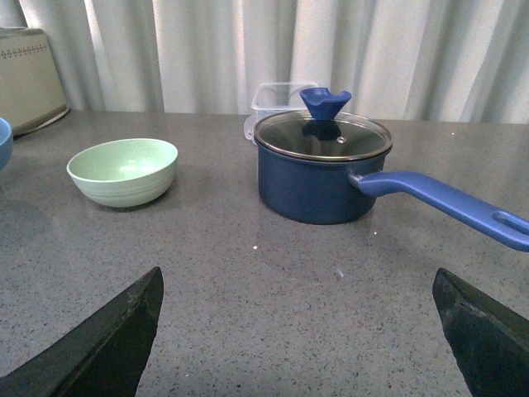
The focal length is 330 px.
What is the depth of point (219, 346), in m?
0.250
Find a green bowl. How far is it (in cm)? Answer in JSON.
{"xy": [122, 171], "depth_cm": 47.3}
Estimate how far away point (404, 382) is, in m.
0.227
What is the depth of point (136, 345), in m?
0.083
